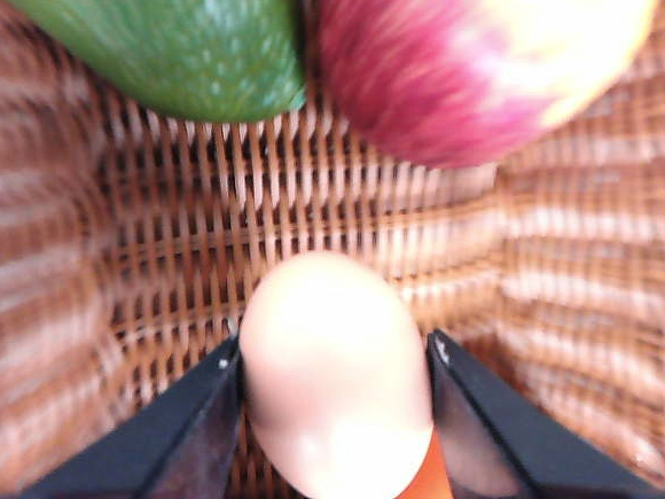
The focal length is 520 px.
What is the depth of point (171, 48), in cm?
11.0
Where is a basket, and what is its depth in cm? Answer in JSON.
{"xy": [124, 228], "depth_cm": 15.8}
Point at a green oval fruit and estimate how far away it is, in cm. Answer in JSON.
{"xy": [193, 29], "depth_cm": 10.9}
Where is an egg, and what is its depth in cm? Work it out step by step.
Pixel: (335, 372)
Edge pixels: (245, 386), (426, 367)
Apparent size = √((426 - 245)² + (386 - 367)²) = 182 px
Actual size ≈ 3.9 cm
Depth = focal length · actual size / apparent size = 520 · 3.9 / 182 = 11.1 cm
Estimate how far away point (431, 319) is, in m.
0.182
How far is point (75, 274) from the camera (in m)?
0.145
